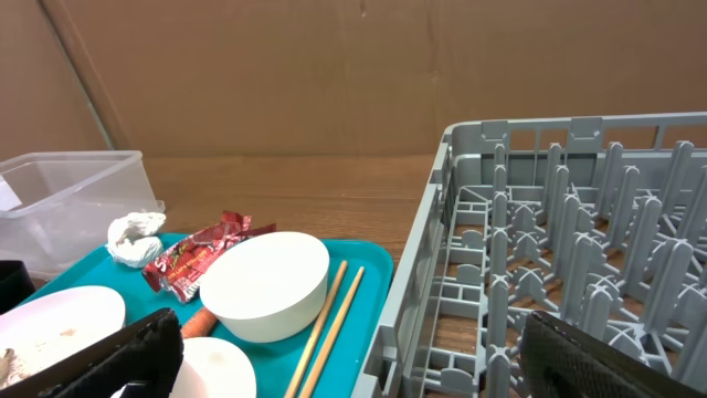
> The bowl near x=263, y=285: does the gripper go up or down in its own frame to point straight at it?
In the tool frame, pointing straight at the bowl near x=263, y=285 requires the gripper to move down.
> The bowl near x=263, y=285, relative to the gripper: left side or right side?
Left for the bowl near x=263, y=285.
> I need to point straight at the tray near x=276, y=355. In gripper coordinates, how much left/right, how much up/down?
Move the gripper 6.4 cm left and 17.7 cm down.
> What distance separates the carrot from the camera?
I'd estimate 32.3 cm.
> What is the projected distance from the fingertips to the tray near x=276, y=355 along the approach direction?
About 14.8 cm, forward only.
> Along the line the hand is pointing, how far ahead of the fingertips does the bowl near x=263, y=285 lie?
About 19.3 cm, forward only.
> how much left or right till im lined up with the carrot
My estimate is 13.7 cm left.
